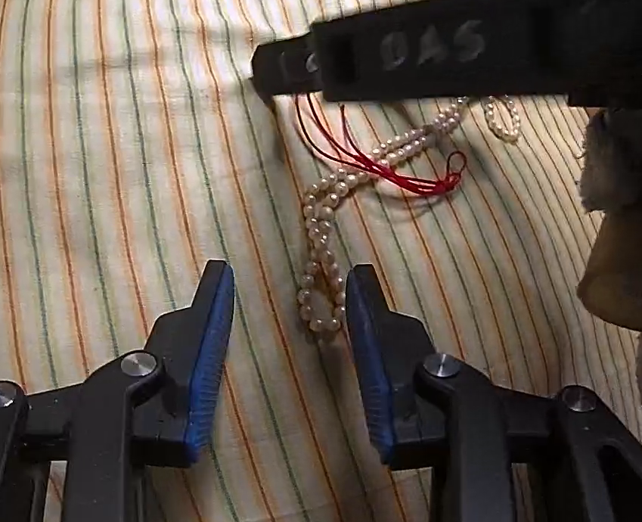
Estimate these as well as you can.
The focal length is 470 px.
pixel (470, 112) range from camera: 19 centimeters
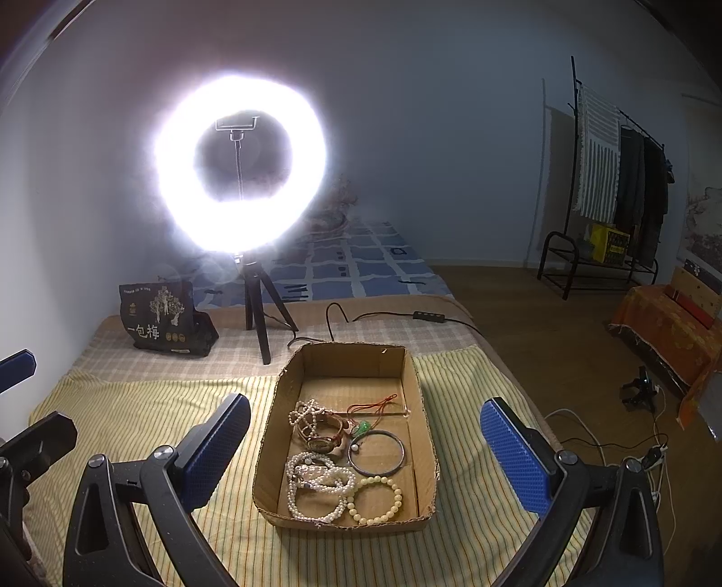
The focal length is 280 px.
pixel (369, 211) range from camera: 162 centimeters
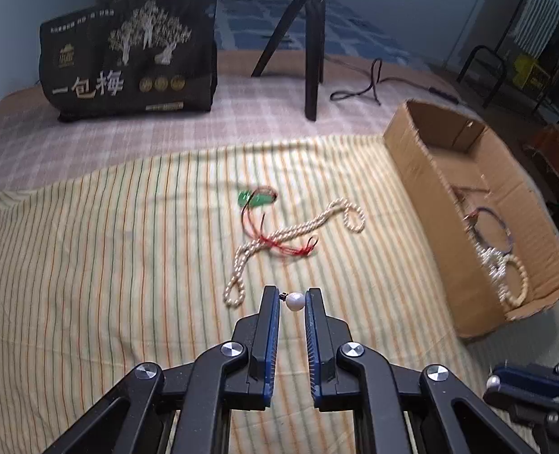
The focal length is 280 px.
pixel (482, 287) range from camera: 16 centimeters
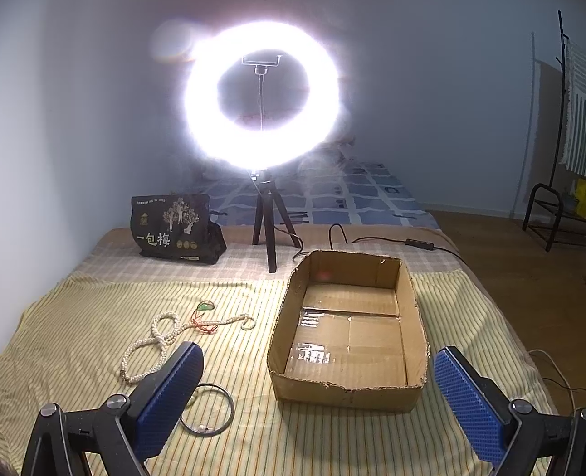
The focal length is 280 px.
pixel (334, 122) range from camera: 116 centimeters
